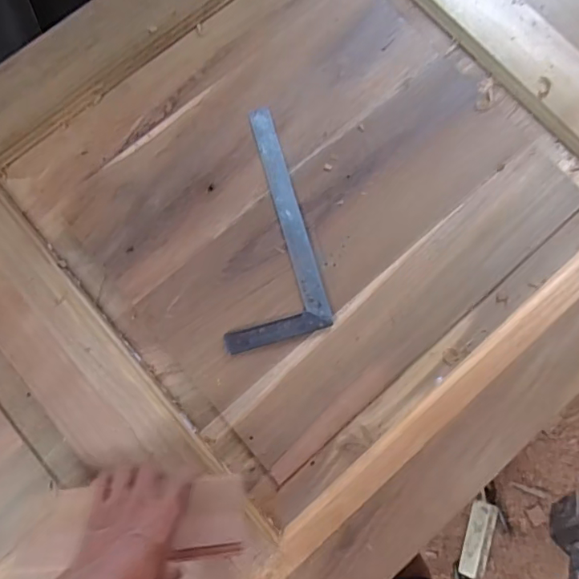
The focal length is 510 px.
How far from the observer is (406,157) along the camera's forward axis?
2.177ft

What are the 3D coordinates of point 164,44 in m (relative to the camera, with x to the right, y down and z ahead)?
(-0.170, -0.334, 0.698)

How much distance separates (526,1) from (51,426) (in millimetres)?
822

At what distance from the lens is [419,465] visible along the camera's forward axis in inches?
23.16

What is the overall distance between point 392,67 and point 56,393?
59.2cm

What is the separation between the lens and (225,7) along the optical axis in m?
0.717

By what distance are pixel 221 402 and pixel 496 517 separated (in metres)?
0.888

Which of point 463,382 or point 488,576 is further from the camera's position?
point 488,576

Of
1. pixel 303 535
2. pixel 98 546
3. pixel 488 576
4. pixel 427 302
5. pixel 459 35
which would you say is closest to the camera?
pixel 98 546

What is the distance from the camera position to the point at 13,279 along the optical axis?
62.5cm

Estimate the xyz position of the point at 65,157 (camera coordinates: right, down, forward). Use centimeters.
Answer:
(-29.1, -17.1, 66.7)

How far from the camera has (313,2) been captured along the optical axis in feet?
2.312

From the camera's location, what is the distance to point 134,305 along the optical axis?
62.8 cm

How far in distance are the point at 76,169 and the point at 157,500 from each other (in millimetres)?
421

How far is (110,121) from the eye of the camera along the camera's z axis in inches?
26.68

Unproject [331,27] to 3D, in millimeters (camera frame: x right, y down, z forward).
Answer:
(57, -356, 698)

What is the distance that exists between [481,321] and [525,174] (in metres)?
0.201

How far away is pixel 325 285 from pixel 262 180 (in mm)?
157

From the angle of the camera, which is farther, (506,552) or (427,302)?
(506,552)

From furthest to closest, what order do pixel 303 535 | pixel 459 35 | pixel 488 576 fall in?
pixel 488 576 → pixel 459 35 → pixel 303 535

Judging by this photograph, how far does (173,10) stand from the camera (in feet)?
2.290

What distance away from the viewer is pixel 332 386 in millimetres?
610

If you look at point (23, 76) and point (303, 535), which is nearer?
point (303, 535)
